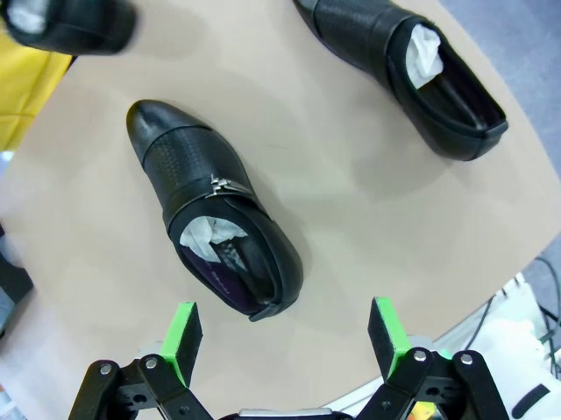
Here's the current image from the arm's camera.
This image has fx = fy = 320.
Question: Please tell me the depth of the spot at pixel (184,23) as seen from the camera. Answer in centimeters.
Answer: 32.6 cm.

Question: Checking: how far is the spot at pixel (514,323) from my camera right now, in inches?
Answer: 16.3 in.

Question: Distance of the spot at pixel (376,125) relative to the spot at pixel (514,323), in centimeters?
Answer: 41.7 cm.

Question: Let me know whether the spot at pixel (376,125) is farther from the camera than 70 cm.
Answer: No.

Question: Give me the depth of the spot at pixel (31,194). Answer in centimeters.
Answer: 40.0 cm.

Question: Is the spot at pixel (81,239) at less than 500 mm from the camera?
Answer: Yes.

